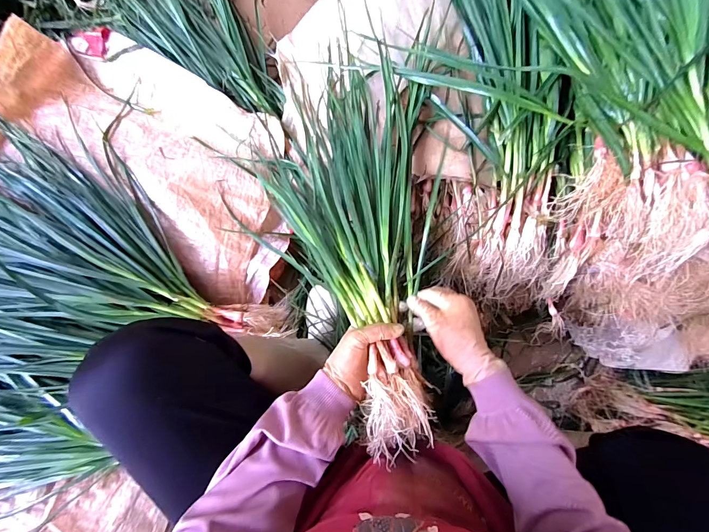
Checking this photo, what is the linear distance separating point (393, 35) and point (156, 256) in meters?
0.56

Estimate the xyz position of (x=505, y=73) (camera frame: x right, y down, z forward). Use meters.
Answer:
(0.218, -0.276, 0.494)

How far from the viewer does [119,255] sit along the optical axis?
614mm

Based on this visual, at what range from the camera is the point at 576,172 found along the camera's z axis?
20.31 inches

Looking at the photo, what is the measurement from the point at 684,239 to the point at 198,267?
76.7 centimetres

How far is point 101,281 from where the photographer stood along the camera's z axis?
0.58 m

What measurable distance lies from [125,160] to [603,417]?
3.711 ft

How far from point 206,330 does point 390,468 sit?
0.865 ft

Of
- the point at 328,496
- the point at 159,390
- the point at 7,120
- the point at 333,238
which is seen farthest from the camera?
the point at 7,120

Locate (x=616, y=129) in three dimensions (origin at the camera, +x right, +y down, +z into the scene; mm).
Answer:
(340, -177, 440)

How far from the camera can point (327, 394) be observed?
0.38 metres

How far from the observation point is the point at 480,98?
52.6 cm

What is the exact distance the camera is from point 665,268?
43.1cm

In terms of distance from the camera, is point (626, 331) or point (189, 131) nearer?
point (626, 331)

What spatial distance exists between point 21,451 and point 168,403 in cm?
47.1

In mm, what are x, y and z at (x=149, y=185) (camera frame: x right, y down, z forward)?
(-394, -153, 673)

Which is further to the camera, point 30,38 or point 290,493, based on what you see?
point 30,38

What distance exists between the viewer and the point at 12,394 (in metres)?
0.55

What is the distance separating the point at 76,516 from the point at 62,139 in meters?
0.70

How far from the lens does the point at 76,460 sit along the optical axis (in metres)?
0.57

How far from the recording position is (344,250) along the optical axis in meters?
0.48

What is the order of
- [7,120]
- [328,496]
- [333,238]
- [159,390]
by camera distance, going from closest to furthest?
[159,390] < [328,496] < [333,238] < [7,120]

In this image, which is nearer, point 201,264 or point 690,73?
point 690,73
